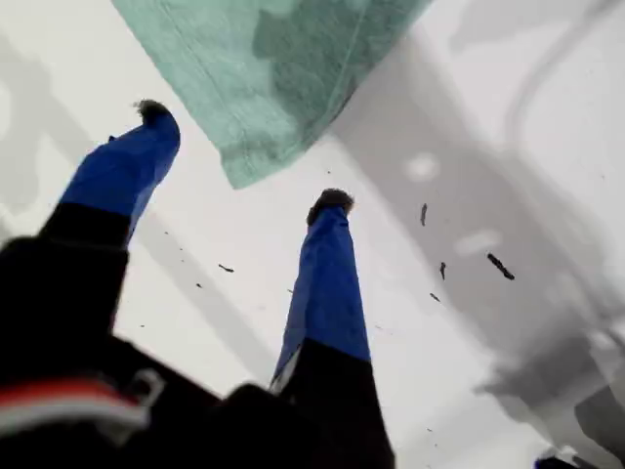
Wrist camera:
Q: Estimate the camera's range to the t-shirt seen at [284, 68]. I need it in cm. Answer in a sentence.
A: The distance from the camera to the t-shirt seen at [284, 68] is 22.0 centimetres.
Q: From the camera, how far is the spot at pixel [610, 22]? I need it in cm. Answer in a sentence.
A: The range from the camera to the spot at pixel [610, 22] is 15.8 centimetres.
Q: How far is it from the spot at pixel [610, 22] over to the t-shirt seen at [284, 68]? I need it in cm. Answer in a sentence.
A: distance from the spot at pixel [610, 22] to the t-shirt seen at [284, 68] is roughly 12.7 centimetres
